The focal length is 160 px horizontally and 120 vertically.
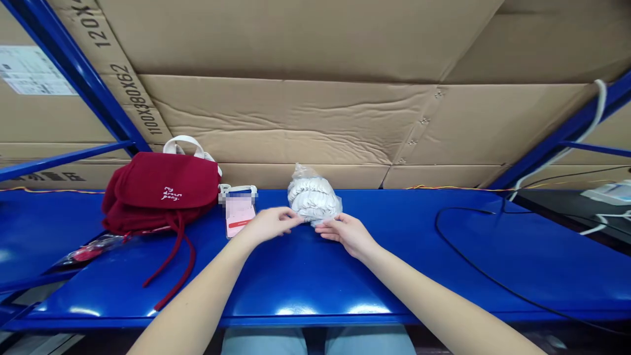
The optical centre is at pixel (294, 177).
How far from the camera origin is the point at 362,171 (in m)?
0.523

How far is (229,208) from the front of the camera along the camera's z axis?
43.7 cm

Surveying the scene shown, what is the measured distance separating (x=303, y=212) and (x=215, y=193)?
23.0cm

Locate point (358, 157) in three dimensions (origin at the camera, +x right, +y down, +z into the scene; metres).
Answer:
(0.201, -0.086, 0.491)

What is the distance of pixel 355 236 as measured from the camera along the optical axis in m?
0.283

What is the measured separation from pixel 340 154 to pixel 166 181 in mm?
463

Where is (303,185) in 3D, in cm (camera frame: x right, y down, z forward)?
(2.0, 2.4, 40.3)

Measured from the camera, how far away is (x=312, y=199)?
1.196 feet

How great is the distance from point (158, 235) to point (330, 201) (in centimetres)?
54.6

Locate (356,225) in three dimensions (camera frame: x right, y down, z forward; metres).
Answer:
(0.125, 0.125, 0.314)

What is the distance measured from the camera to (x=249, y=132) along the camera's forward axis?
1.426ft

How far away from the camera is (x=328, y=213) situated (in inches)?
14.05

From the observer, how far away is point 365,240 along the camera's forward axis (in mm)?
276

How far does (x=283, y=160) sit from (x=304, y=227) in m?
0.260

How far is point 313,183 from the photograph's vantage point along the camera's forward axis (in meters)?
0.404

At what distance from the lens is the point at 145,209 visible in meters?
0.326
